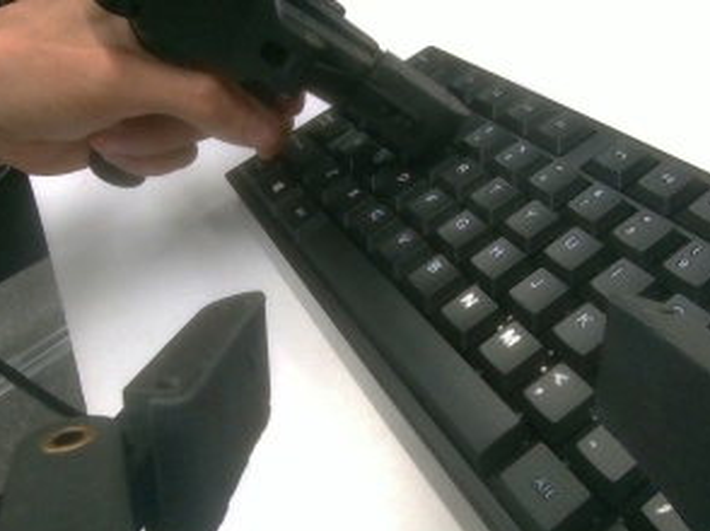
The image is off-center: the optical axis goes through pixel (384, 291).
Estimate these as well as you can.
[request] Can you work out the 3D position of the space bar relative to the camera? Please use x right, y up, z backward and give the numbers in centimetres.
[reply] 2.6, -3.6, -13.9
